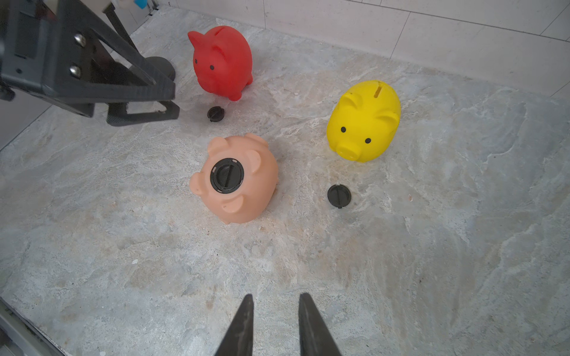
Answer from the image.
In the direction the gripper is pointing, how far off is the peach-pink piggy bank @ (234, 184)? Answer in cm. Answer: 16 centimeters
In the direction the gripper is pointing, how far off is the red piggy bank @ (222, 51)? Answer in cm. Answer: 35 centimeters
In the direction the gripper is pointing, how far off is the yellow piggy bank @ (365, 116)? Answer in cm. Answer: 22 centimeters
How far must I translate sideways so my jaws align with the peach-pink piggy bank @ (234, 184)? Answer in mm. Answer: Left by 53 millimeters
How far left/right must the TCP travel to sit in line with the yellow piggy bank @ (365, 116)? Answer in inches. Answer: Right by 5 inches
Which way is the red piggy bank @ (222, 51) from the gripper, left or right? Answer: Left
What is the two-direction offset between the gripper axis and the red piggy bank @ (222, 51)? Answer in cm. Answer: Left by 10 centimeters, then up by 13 centimeters
